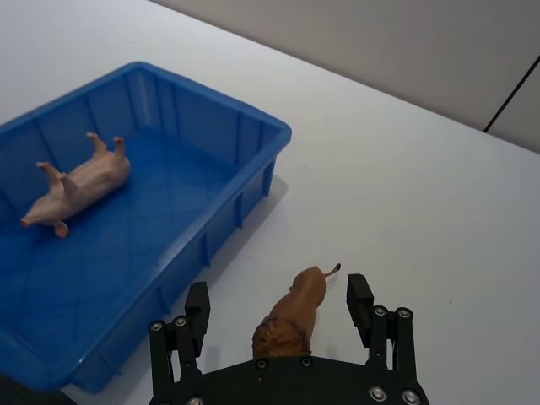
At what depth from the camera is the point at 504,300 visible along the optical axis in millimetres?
280

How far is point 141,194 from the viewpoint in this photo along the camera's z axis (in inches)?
12.03

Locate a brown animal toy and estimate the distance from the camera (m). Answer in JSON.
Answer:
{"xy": [295, 316], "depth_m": 0.193}

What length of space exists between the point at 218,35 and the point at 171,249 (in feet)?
1.529

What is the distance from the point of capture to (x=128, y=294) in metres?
0.175

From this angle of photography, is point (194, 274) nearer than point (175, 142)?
Yes

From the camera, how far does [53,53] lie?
45.6cm

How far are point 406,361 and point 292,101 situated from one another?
1.218ft

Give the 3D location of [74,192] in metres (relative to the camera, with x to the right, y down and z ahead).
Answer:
(-0.152, -0.008, 0.260)

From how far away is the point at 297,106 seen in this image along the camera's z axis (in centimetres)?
43.6

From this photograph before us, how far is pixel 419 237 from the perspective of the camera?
315mm

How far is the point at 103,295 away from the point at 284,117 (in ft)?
0.937

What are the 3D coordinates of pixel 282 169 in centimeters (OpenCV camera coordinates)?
(1.5, -3.6, 35.3)

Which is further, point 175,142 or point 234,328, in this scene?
point 175,142

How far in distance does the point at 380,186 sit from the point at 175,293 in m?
0.235

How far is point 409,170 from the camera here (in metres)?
0.378

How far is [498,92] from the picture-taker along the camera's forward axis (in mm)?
421

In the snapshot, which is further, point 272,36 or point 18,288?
point 272,36
